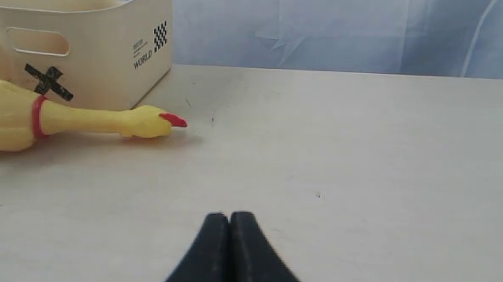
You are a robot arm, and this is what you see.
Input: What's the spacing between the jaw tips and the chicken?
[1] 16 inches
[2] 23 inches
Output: 1
